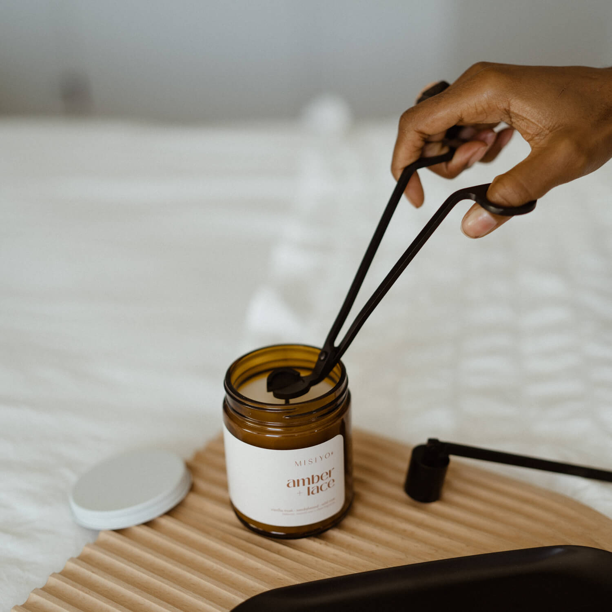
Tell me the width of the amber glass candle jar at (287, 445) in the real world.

Something like 0.069 m.

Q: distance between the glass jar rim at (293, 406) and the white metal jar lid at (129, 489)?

0.137 m

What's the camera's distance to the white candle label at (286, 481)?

0.491 m.

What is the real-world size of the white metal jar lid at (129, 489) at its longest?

Probably 0.074 m.

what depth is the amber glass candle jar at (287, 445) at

Roughly 0.488 m.

